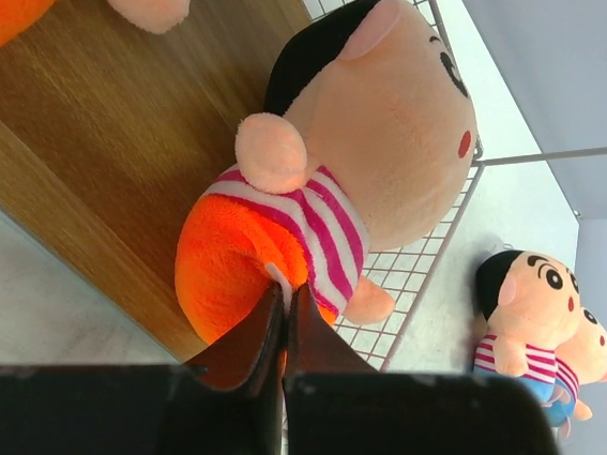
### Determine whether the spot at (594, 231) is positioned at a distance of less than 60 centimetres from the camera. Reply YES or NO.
NO.

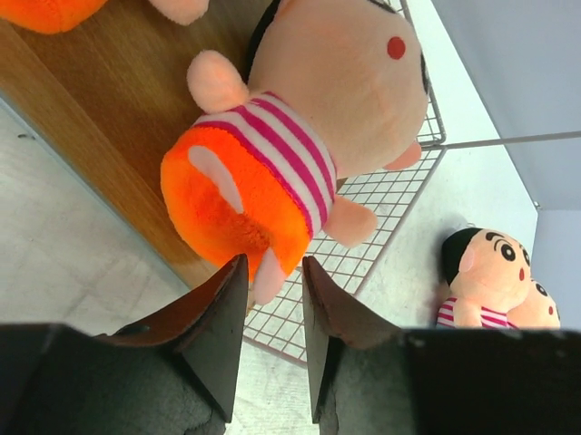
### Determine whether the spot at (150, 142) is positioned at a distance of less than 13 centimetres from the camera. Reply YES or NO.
NO.

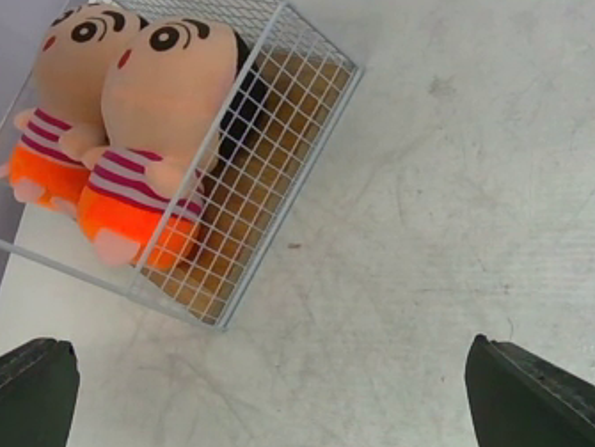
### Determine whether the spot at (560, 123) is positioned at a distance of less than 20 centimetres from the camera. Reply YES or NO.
NO.

